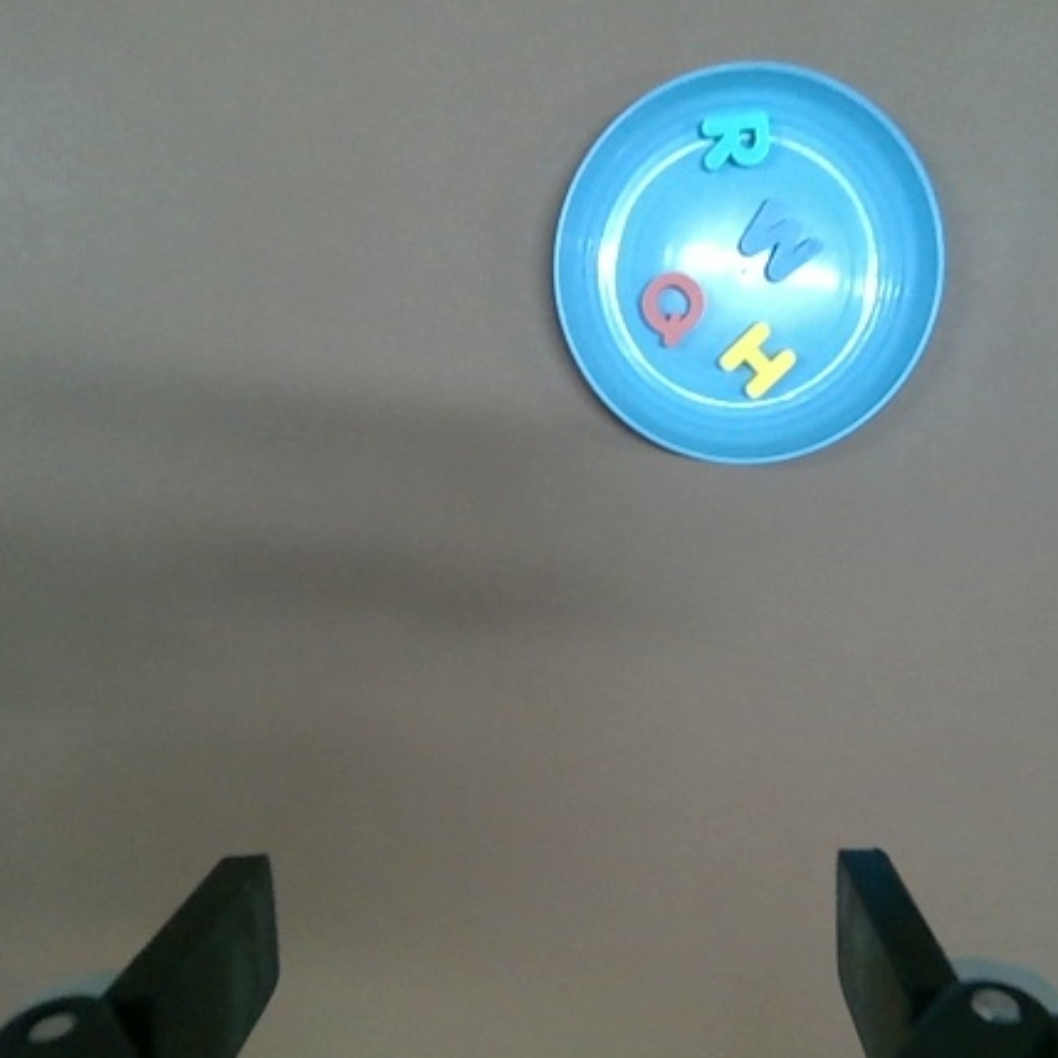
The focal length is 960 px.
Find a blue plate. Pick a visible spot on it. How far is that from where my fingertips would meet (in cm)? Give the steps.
Where the fingertips would meet: at (557, 863), depth ≈ 16.4 cm
Blue plate: at (750, 245), depth ≈ 49.5 cm
Ahead = object depth - fingertip depth = 49.5 - 16.4 = 33.1 cm
Right of the fingertips ≈ 7.8 cm
Down from the fingertips ≈ -19.9 cm
Straight-line distance = √(ahead² + right² + down²) = √(33.1² + 7.8² + (-19.9)²) = 39.4 cm
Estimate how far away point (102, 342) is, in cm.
51.0
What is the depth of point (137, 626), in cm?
54.0
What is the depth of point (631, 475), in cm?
52.6
